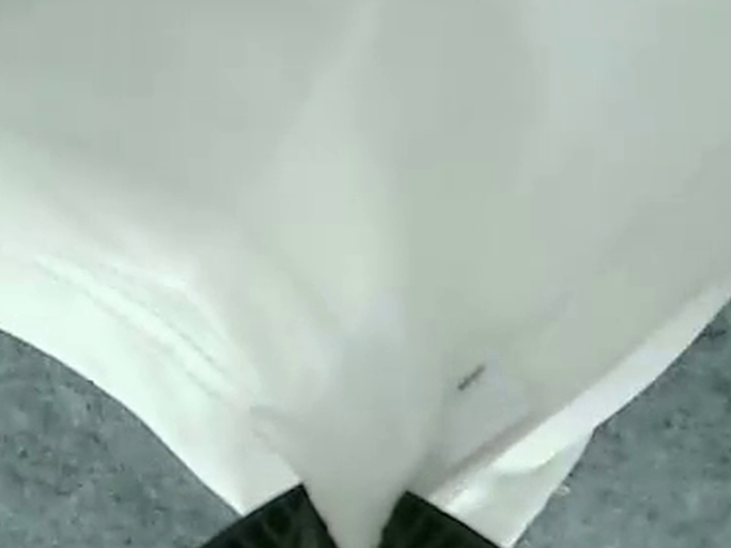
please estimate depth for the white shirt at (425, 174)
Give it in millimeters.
168 millimeters from the camera.

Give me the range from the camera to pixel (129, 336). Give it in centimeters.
Depth: 17.3 centimeters.

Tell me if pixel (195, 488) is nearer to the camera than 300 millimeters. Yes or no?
yes

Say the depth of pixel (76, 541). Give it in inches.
Somewhere near 7.5 inches.

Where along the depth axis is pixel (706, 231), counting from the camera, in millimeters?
I'd say 167 millimeters.

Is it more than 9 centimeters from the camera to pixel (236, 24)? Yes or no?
yes

